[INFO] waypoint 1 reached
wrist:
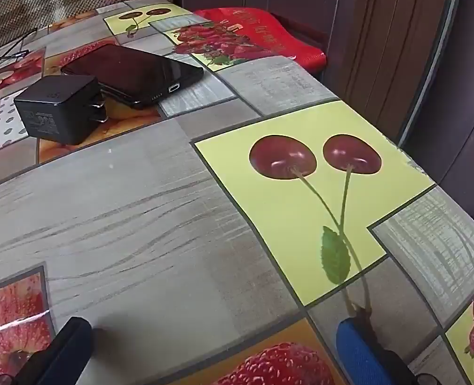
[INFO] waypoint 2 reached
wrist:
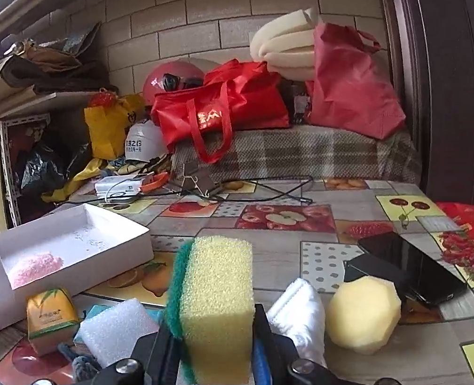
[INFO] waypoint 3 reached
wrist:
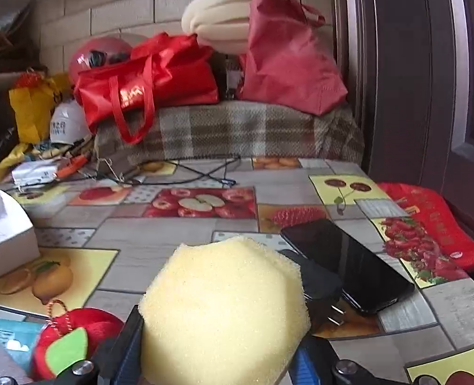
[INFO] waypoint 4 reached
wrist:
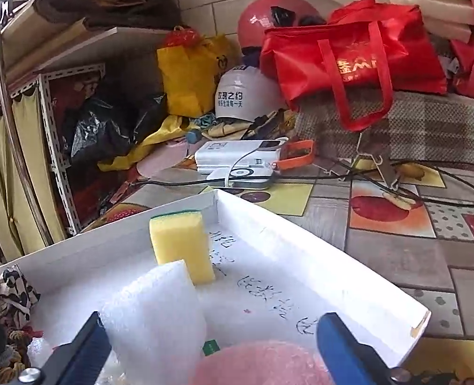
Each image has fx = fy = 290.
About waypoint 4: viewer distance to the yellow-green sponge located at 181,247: 21.0 centimeters
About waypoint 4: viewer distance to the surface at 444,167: 42.2 centimeters
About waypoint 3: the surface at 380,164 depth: 72.3 centimeters
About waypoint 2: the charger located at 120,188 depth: 70.2 centimeters
